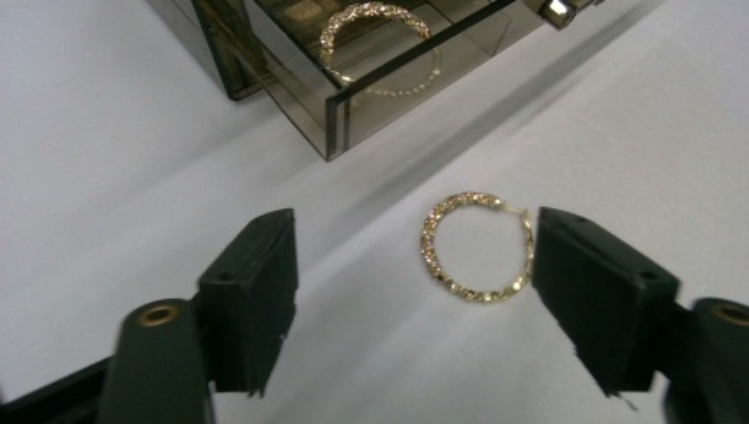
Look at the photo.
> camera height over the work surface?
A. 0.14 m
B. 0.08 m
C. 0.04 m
A
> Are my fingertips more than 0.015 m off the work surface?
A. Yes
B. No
A
